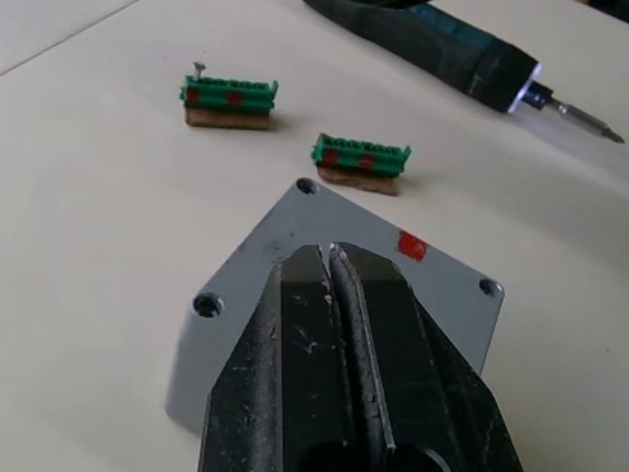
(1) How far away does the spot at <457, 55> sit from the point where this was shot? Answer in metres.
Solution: Around 0.370 m
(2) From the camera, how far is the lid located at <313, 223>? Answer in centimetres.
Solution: Around 19.0 cm
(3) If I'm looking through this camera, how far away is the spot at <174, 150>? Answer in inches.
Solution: Around 10.4 in
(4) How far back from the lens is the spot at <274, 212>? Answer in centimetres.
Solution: Around 18.8 cm
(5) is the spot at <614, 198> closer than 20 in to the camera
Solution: Yes
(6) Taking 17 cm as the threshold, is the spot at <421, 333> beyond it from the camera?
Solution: No
